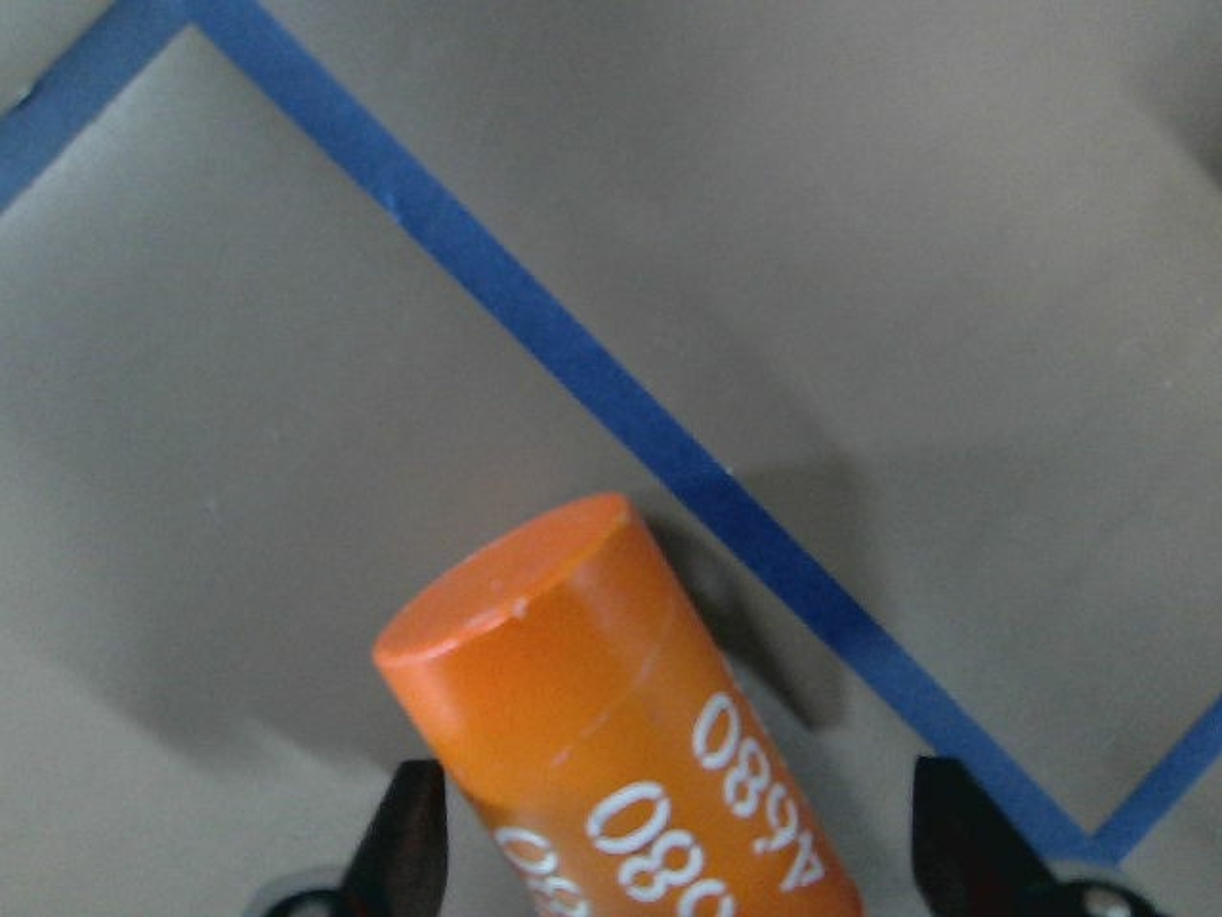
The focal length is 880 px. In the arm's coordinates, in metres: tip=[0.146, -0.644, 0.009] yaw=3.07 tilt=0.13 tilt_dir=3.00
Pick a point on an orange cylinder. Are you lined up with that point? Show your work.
Orange cylinder: at (611, 763)
Going straight down, the gripper lands at: (684, 779)
Gap right in the image ≈ -0.018 m
Gap up in the image ≈ 0.021 m
Image right, in the arm's axes = (cos(yaw), sin(yaw)) = (cos(3.07), sin(3.07)) = (-0.997, 0.072)
Image up, in the arm's axes = (-sin(yaw), cos(yaw)) = (-0.072, -0.997)
Move = gap right × image right + gap up × image up = -0.018 × (-0.997, 0.072) + 0.021 × (-0.072, -0.997) = (0.016, -0.022) m
Target = tip + move = (0.146, -0.644) + (0.016, -0.022) = (0.162, -0.666) m
Distance to move = √(0.016² + (-0.022)²) = 0.027 m
Lined up (within 0.02 m)? 0.027 ≥ 0.02, so no
